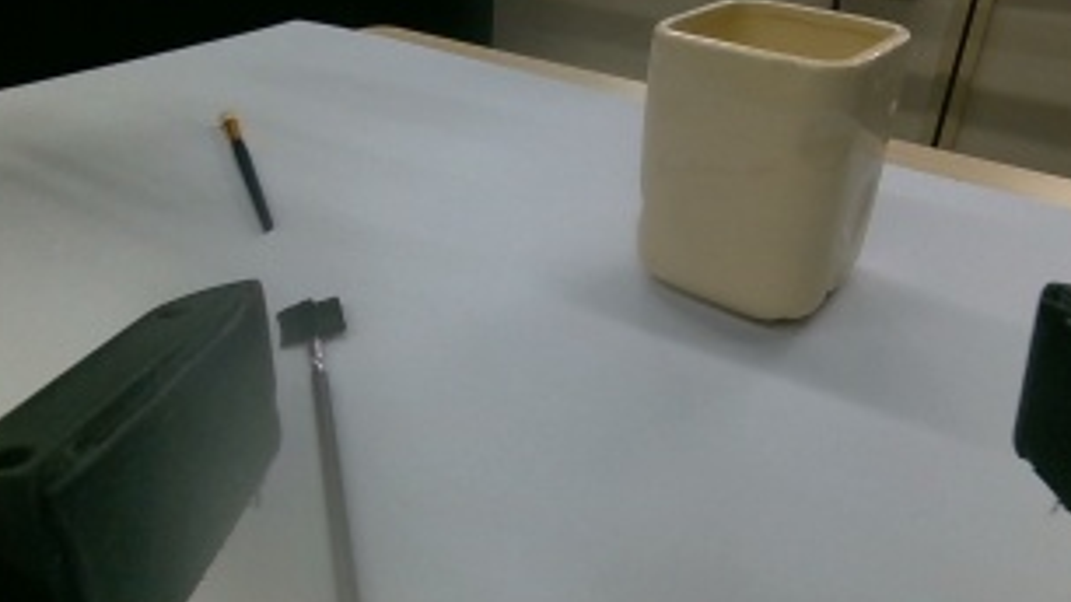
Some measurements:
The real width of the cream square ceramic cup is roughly 0.094 m.
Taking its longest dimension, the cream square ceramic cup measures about 0.133 m.
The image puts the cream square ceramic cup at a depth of 0.257 m.
